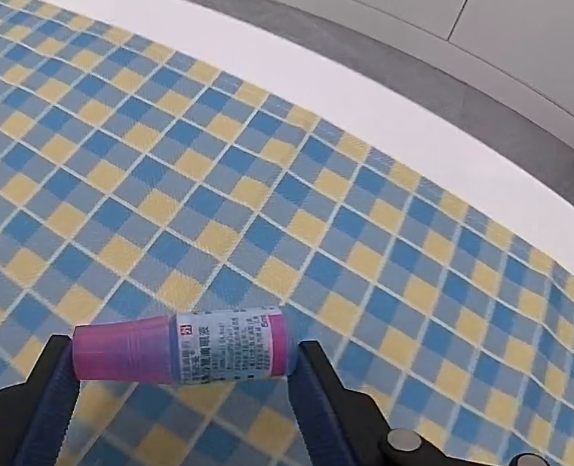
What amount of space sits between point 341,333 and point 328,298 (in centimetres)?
1.5

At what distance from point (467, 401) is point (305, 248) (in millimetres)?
99

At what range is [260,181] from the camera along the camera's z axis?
0.687 ft

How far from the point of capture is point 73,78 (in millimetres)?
217

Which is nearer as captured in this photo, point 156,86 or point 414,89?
point 156,86

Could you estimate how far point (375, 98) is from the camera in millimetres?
252

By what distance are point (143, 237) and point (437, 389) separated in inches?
5.50

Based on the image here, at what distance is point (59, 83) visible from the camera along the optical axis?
21.4cm

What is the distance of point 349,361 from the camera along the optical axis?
0.588ft

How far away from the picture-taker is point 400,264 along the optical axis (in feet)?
0.672

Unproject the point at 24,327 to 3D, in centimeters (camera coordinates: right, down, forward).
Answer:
(-10.0, 3.8, 15.6)

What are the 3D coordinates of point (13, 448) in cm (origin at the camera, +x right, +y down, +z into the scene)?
(-4.6, 3.9, 6.5)

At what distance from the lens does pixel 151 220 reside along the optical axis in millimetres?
190

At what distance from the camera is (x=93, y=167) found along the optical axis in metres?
0.196

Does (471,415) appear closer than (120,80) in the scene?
Yes

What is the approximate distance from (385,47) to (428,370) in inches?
38.95

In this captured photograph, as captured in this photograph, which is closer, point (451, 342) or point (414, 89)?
point (451, 342)

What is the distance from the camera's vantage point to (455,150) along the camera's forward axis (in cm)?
24.7

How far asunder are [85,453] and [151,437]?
2.5 cm

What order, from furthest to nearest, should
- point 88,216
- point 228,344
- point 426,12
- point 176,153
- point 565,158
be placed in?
point 565,158 → point 426,12 → point 176,153 → point 88,216 → point 228,344

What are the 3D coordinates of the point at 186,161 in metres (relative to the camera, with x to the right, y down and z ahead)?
(-0.045, -0.033, 0.207)

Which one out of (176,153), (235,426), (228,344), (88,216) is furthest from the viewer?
(176,153)
